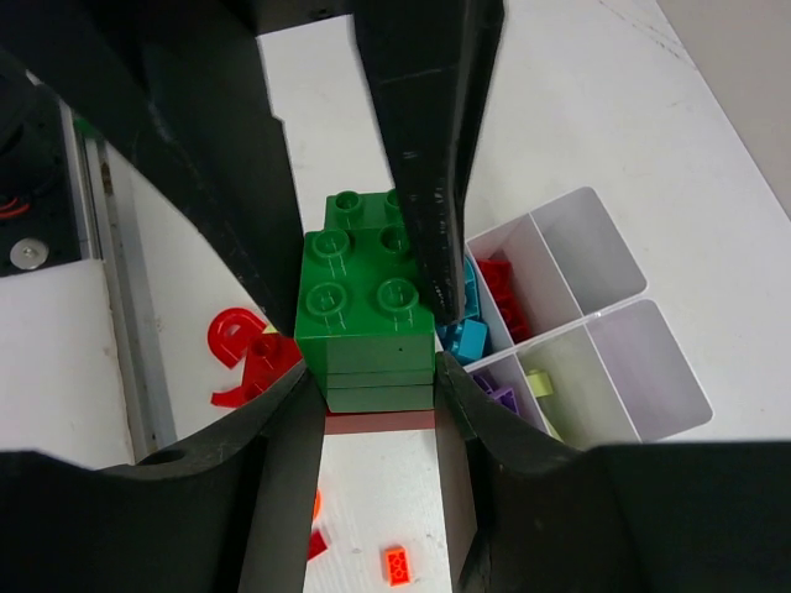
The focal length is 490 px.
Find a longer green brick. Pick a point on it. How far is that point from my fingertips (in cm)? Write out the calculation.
Where the fingertips would meet: at (380, 362), depth ≈ 14.9 cm
Longer green brick: at (363, 320), depth ≈ 11.4 cm
Forward = object depth − fingertip depth = 11.4 − 14.9 = -3.5 cm
Right of the fingertips ≈ -0.3 cm
Down from the fingertips ≈ -1.4 cm
Straight-line distance = √(forward² + right² + down²) = √((-3.5)² + (-0.3)² + (-1.4)²) = 3.8 cm
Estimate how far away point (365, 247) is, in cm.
12.4
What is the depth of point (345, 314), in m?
0.114
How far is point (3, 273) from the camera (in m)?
0.419
